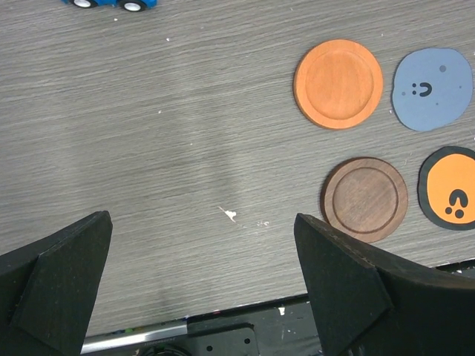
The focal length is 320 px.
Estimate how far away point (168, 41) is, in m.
0.322
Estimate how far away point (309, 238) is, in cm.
12.6
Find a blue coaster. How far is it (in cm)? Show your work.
Location: (431, 94)
Endpoints: (432, 48), (432, 129)
Apparent span = 129 - 48 = 81 px
True span ≈ 8.3 cm
Depth = focal length * true span / apparent span = 320 * 8.3 / 81 = 32.8 cm
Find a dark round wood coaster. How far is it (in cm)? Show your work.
Location: (364, 194)
Endpoints: (327, 178), (403, 216)
Apparent span = sqrt((403 - 327)^2 + (216 - 178)^2) = 85 px
True span ≈ 9.1 cm
Depth = focal length * true span / apparent span = 320 * 9.1 / 85 = 34.3 cm
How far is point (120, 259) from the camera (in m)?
0.335
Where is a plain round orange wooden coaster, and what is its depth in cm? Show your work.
Location: (338, 81)
Endpoints: (338, 39), (338, 128)
Apparent span = 128 - 39 = 89 px
True span ≈ 8.9 cm
Depth = focal length * true span / apparent span = 320 * 8.9 / 89 = 32.0 cm
